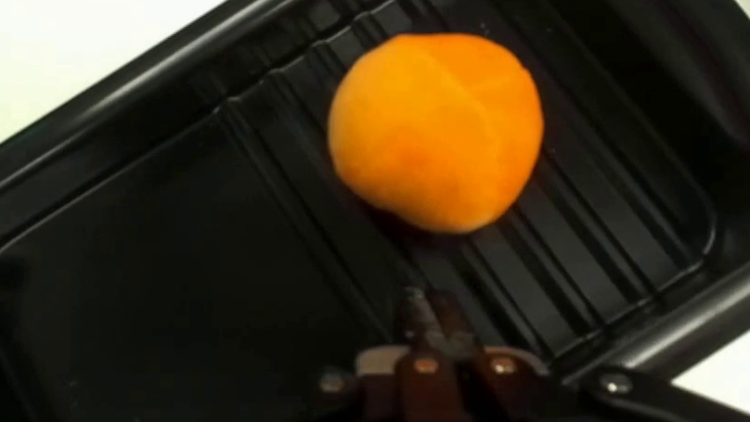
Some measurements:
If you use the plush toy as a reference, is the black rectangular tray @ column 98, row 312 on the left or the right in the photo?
left

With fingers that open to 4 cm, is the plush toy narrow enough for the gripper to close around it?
no

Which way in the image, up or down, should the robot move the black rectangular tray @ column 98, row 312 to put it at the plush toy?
up

